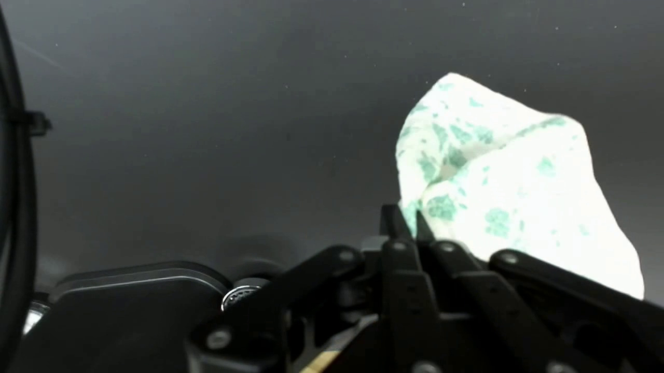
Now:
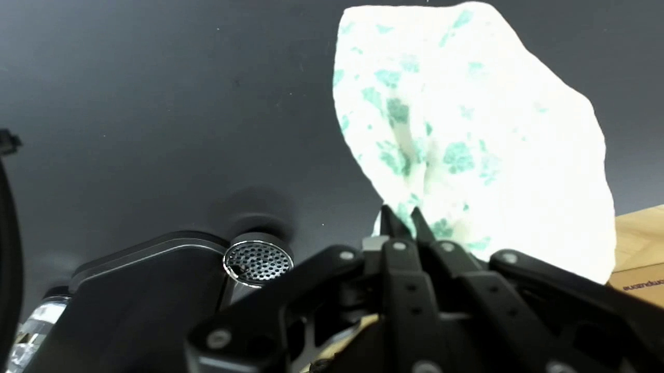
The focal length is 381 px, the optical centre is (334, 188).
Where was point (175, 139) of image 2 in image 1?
[212, 173]
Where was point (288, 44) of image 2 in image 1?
[344, 113]
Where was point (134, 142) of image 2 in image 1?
[171, 167]
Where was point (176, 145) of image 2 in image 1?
[210, 179]
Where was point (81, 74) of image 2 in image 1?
[145, 96]
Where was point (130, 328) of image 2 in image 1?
[113, 353]
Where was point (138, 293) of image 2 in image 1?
[127, 317]
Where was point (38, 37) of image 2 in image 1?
[118, 56]
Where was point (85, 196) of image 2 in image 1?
[103, 207]
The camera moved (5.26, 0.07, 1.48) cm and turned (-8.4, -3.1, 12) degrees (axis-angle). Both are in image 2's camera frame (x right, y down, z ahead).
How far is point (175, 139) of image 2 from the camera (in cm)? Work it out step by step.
Match in image 1: (212, 173)
Lens distortion: small
Corrected for the turn = (212, 173) rotated by (8.4, 3.1, -12) degrees = (227, 141)
Parallax in x = 227 - 175 = 52 px
Pixels from centre = 227 - 334 = -107 px
Depth = (focal length × move right - pixels from centre × move ahead) / parallax = (381 × 5.26 - (-107) × 1.48) / 52 = (2004.06 - (-158.36)) / 52 = 2162.42 / 52 = 41.6 cm
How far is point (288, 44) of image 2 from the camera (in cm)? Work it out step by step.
Match in image 1: (344, 113)
Lens distortion: small
Corrected for the turn = (344, 113) rotated by (8.4, 3.1, -12) degrees = (343, 50)
Parallax in x = 343 - 288 = 55 px
Pixels from centre = 343 - 334 = 9 px
Depth = (focal length × move right - pixels from centre × move ahead) / parallax = (381 × 5.26 - 9 × 1.48) / 55 = (2004.06 - 13.32) / 55 = 1990.74 / 55 = 36.2 cm
